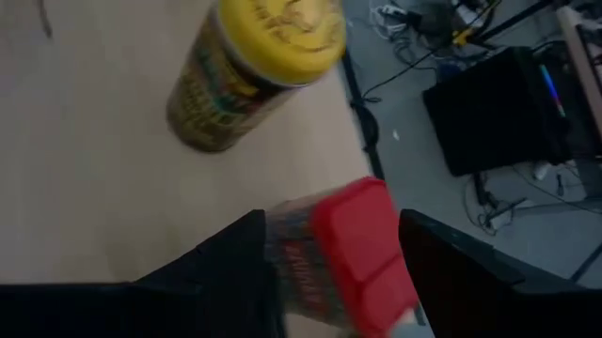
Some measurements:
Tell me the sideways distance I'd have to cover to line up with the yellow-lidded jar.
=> Maybe 0.9 inches left.
